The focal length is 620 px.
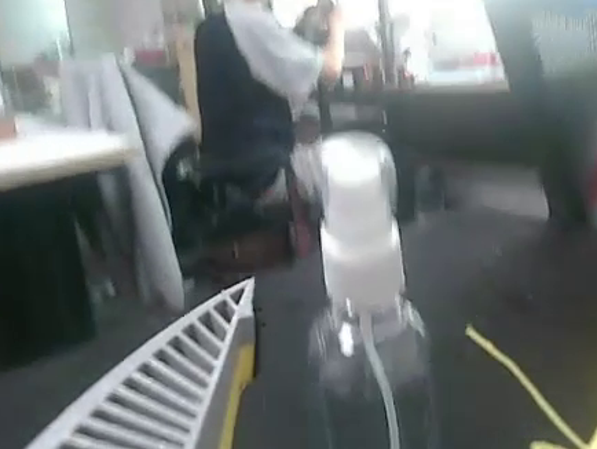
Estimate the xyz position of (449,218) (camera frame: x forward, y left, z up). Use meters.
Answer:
(0.667, -0.162, 0.007)

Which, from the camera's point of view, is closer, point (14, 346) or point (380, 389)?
point (380, 389)

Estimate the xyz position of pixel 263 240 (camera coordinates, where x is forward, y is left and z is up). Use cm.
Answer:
(178.5, 9.9, -4.4)

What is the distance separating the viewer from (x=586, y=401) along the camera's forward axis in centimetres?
32.8

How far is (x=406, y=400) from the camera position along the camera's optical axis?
17.5 cm

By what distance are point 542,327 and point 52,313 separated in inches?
52.54

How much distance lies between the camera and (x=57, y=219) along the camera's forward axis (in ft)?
4.92

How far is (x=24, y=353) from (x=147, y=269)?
0.34m

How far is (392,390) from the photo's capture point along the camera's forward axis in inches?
6.82

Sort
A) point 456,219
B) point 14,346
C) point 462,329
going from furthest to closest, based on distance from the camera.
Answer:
1. point 14,346
2. point 456,219
3. point 462,329

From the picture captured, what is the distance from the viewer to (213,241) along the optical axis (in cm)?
181.1

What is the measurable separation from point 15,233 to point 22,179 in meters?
0.12

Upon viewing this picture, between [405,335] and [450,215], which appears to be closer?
[405,335]

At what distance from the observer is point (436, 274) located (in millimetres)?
516

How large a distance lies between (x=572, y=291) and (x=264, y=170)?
1.31m

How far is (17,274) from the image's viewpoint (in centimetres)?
147.9

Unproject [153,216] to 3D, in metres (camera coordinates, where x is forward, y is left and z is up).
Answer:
(1.665, 0.380, 0.021)

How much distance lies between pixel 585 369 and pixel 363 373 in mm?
237

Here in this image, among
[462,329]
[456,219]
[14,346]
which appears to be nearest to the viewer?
[462,329]

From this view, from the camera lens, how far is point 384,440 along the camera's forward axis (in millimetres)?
176

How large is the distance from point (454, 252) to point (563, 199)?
0.11m

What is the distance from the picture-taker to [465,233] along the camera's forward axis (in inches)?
23.93

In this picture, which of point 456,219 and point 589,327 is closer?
point 589,327
